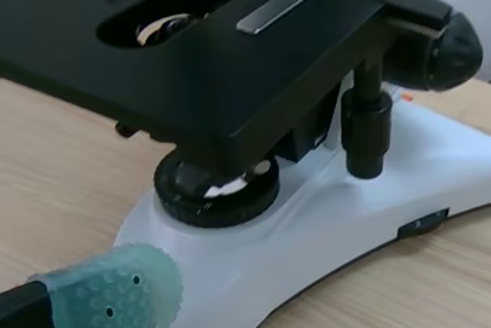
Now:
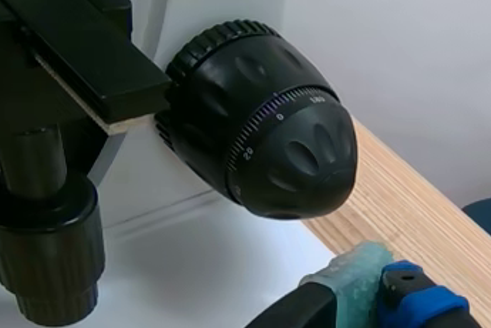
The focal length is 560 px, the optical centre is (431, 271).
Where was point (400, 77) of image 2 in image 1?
hidden
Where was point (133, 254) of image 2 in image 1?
hidden
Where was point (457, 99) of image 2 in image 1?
hidden
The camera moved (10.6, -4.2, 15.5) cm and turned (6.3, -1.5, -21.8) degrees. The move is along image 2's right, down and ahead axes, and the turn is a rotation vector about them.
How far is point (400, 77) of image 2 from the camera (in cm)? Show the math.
Same point in image 1: hidden, so can't triangulate
Estimated depth ≈ 108.6 cm
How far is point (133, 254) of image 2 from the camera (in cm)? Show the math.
Same point in image 1: hidden, so can't triangulate
Estimated depth ≈ 21.0 cm
